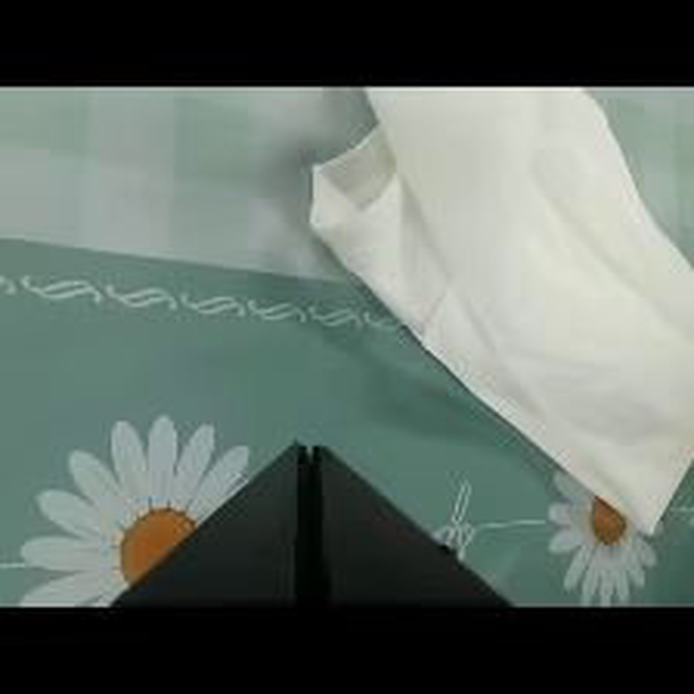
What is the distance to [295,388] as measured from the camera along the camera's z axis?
371 millimetres

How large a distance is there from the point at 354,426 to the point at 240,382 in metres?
0.070

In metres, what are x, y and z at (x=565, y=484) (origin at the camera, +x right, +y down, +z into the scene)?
(0.154, 0.080, 0.473)

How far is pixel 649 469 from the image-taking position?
0.502 meters

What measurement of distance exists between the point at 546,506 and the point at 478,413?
8.2cm

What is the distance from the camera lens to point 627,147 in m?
0.521

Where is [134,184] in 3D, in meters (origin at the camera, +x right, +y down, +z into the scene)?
(-0.084, -0.078, 0.332)

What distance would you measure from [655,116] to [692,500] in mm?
281

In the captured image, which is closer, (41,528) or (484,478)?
(41,528)

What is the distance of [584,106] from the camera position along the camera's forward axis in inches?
18.42

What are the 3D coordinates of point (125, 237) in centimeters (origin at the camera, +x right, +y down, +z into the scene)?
(-8.7, -5.4, 32.9)

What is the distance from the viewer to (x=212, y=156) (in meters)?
0.352

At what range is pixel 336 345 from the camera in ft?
1.263

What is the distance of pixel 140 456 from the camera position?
0.328m

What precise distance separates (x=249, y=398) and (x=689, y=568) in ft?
1.234

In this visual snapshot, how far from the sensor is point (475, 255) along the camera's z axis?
0.439 metres

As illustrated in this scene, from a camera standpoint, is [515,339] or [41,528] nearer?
[41,528]

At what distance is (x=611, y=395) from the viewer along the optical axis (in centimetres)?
47.2

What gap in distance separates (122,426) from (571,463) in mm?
290
